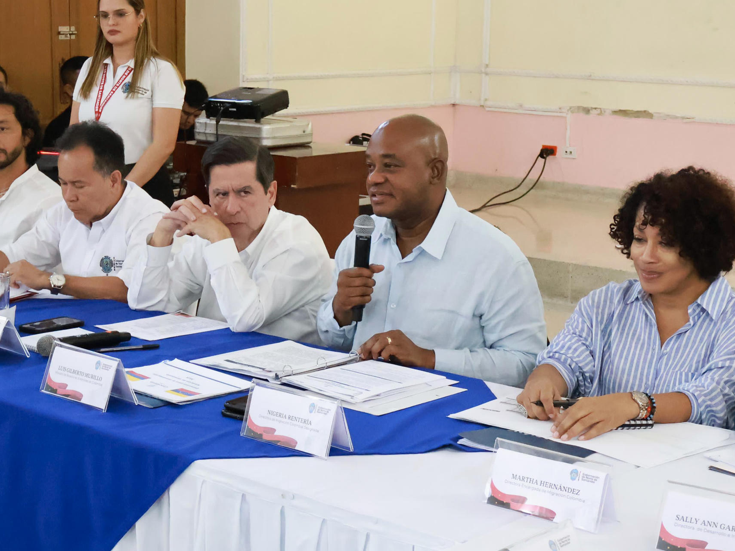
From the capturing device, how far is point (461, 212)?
225cm

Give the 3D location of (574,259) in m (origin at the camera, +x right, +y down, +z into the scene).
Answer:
(1.17, -0.09, 5.16)

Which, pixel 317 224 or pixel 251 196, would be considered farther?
pixel 317 224

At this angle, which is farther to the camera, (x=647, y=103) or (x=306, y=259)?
(x=647, y=103)

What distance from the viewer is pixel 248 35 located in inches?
228

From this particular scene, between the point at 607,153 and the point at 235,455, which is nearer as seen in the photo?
the point at 235,455

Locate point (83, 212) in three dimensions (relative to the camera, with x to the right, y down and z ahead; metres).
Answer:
(-0.85, -0.19, 2.72)

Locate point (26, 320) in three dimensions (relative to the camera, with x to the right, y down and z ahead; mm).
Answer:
(-883, 115, 2340)

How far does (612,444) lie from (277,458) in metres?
0.56

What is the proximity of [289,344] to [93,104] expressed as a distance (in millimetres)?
1994

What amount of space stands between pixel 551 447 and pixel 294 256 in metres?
1.19

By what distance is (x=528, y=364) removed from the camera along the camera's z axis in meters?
2.13

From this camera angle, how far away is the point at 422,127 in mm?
2179

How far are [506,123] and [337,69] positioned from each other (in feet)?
5.42

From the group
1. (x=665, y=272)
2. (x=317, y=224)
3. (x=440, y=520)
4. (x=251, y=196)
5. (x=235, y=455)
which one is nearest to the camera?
(x=440, y=520)

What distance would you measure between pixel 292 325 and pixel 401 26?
16.8 feet

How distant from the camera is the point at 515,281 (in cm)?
216

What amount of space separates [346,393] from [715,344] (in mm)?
734

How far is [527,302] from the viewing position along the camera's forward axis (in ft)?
7.08

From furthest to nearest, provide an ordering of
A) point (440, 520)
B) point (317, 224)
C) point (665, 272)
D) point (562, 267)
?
point (562, 267), point (317, 224), point (665, 272), point (440, 520)

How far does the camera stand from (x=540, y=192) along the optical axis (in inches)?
292

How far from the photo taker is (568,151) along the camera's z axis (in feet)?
23.7

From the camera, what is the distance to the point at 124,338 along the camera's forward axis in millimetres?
2106
